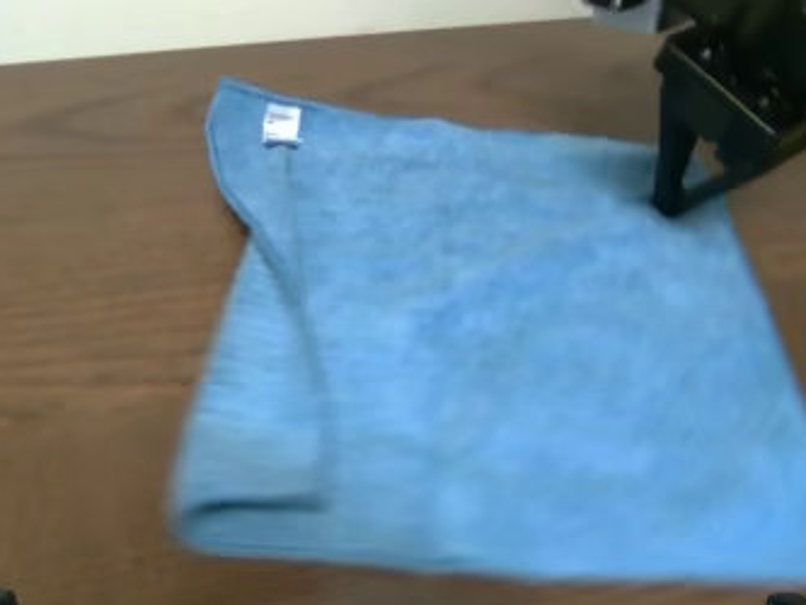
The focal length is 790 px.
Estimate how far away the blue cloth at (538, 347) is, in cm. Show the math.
Actual size ≈ 24.9 cm
Edge pixels: (224, 318), (790, 372)
Size in the image = √((790 − 224)² + (372 − 318)²) = 569 px
Depth = focal length × actual size / size in the image = 790 × 24.9 / 569 = 34.6 cm
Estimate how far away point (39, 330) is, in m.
0.345
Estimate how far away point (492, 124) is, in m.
0.501
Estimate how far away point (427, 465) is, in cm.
29.6
